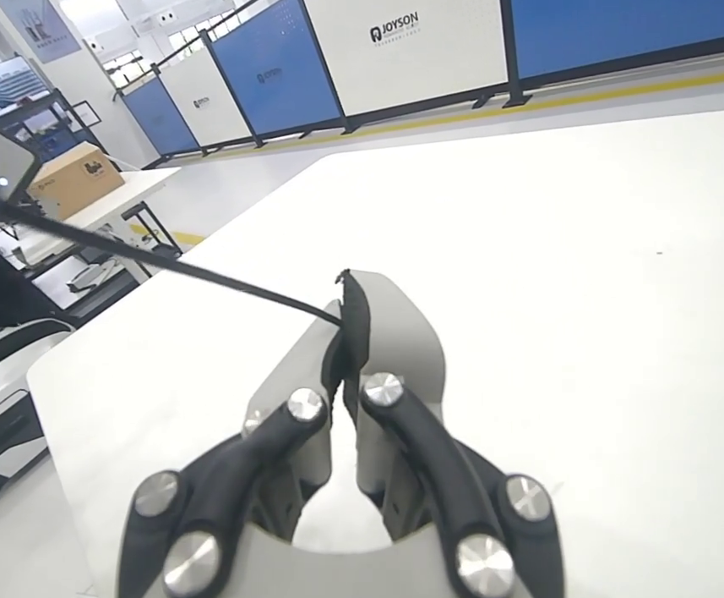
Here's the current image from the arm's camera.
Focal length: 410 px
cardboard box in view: yes
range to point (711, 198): 11.2 in
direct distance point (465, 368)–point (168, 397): 10.0 in
